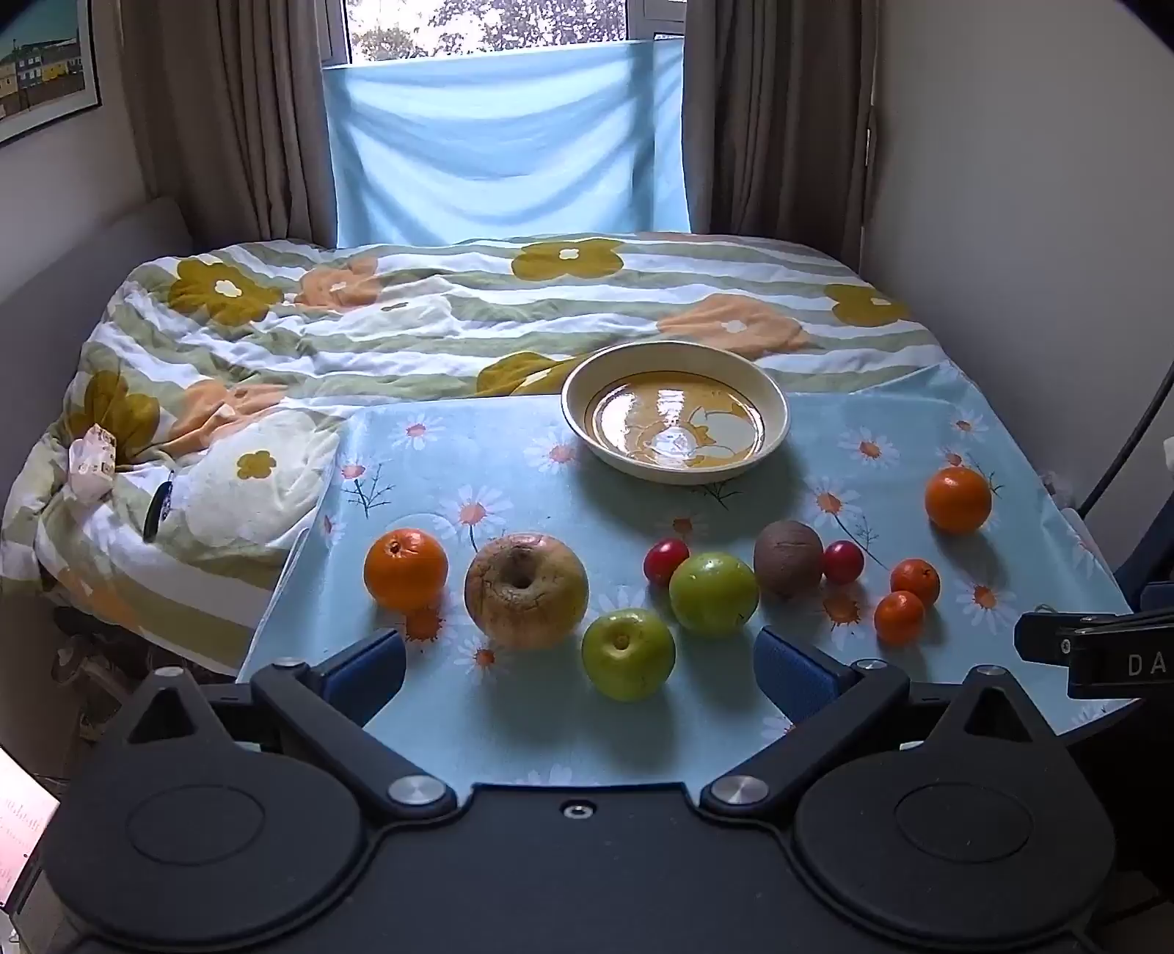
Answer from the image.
Looking at the picture, what's the actual width of the wrinkled yellow apple? A rough figure will do.
Answer:
3 inches
Pick the farther one: the brown kiwi or the flowered duvet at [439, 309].
A. the brown kiwi B. the flowered duvet
Answer:
B
The cream bowl or the blue daisy-print tablecloth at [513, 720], which one's closer?
A. the blue daisy-print tablecloth B. the cream bowl
Answer:
A
Who's closer to the camera, the larger orange or the wrinkled yellow apple?
A. the larger orange B. the wrinkled yellow apple
Answer:
B
